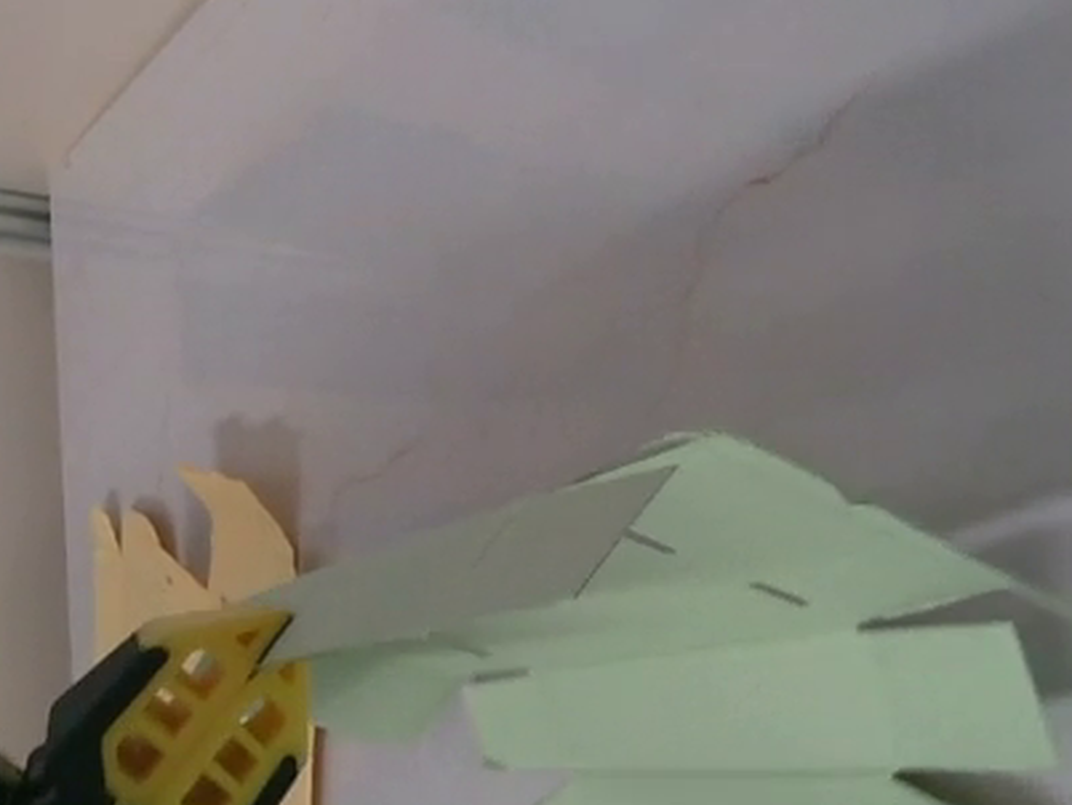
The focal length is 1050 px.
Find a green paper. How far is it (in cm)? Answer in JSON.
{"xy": [916, 697], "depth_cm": 26.9}
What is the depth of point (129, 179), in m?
0.685
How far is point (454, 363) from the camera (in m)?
0.423
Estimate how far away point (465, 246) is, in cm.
41.7
